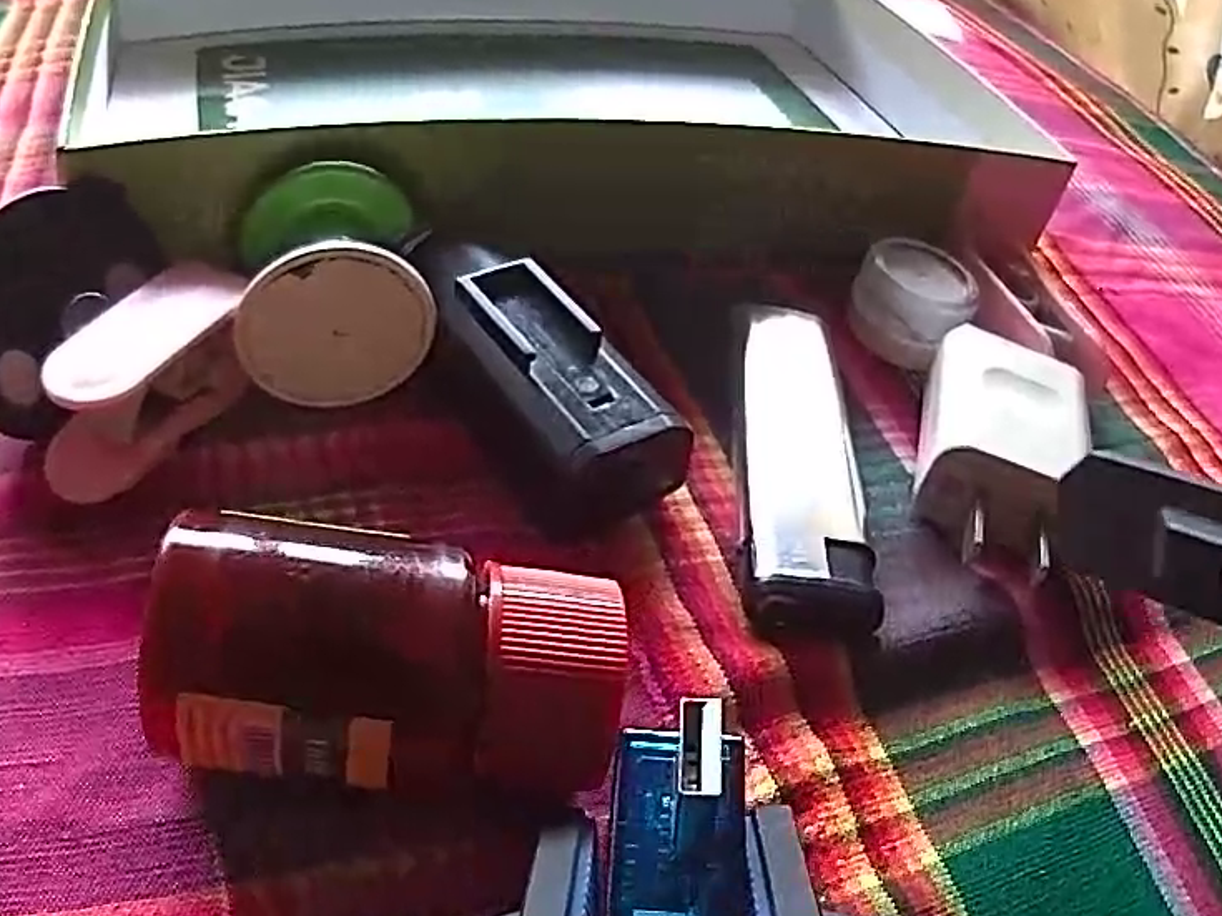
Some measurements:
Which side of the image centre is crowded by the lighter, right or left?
right
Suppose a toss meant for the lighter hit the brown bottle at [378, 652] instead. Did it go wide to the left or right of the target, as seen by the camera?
left
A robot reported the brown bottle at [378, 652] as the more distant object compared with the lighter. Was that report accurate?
no
